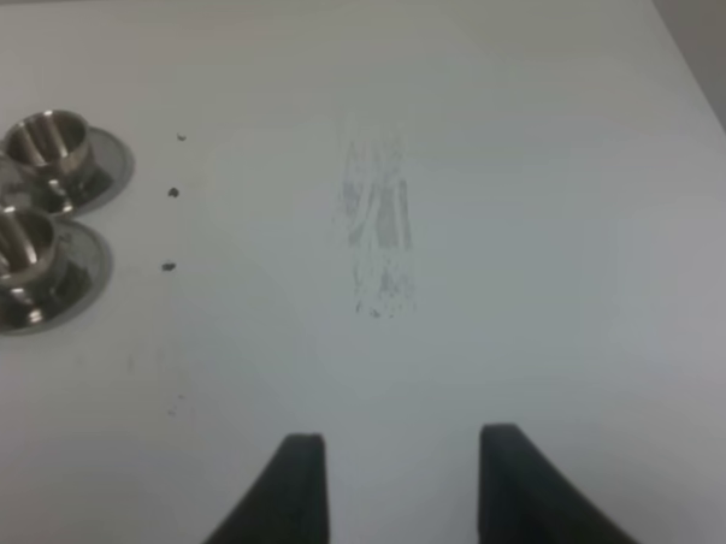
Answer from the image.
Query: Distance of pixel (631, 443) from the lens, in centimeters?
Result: 39.0 cm
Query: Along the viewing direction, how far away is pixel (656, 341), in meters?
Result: 0.431 m
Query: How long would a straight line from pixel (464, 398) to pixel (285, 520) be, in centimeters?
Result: 33.1 cm
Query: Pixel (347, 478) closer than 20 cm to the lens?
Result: No
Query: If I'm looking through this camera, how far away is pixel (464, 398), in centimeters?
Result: 40.9 cm
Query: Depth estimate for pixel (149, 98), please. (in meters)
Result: 0.590 m
